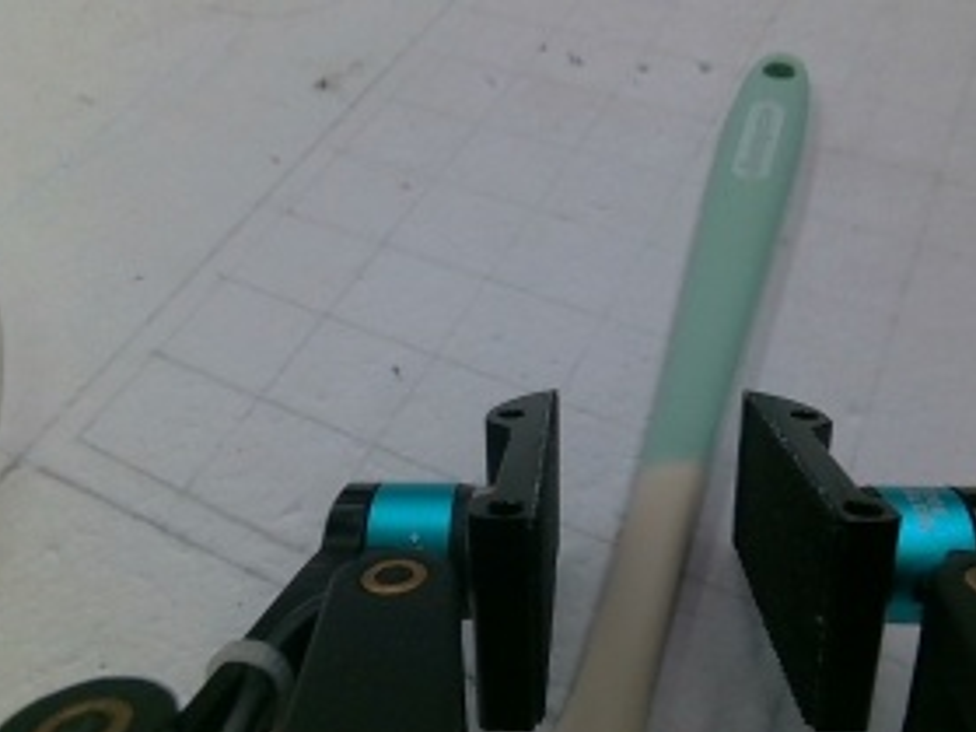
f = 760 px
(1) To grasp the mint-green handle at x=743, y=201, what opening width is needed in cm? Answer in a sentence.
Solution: Width-wise, the mint-green handle at x=743, y=201 comes in at 1.5 cm.
